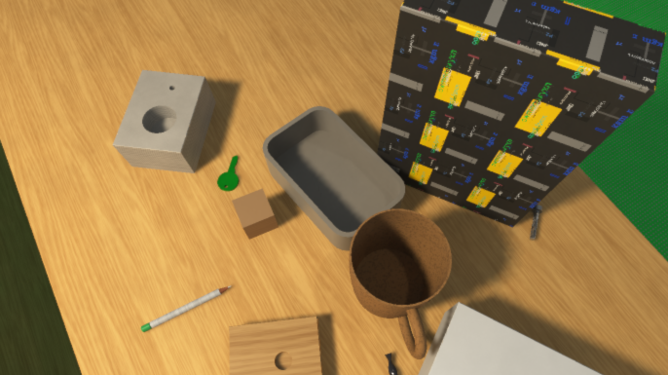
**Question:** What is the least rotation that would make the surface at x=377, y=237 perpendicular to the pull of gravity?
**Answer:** Approx. 86 deg.

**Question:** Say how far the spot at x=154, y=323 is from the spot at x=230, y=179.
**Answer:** Approx. 177 millimetres.

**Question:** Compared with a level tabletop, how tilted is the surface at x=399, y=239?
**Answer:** Approx. 85 deg.

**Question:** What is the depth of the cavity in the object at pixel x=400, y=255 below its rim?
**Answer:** Approx. 92 millimetres.

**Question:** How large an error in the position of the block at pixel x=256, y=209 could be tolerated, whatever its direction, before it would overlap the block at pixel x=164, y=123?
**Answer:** Approx. 77 millimetres.

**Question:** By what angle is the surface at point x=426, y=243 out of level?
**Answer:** Approx. 87 deg.

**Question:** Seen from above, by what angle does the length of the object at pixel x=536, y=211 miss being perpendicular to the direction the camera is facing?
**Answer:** Approx. 71 deg.

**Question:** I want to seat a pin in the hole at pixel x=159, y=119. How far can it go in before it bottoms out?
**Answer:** Approx. 23 millimetres.

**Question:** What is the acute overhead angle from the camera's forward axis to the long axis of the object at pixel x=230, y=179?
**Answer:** Approx. 3 deg.

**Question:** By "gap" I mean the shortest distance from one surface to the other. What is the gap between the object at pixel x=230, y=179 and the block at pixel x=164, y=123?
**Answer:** Approx. 31 millimetres.

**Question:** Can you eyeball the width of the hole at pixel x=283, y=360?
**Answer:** Approx. 17 millimetres.

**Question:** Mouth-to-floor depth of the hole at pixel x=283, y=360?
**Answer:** Approx. 6 millimetres.

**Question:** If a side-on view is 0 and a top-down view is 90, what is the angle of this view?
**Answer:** Approx. 63 deg.

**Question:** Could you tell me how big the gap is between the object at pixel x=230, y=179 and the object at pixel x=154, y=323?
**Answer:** Approx. 114 millimetres.

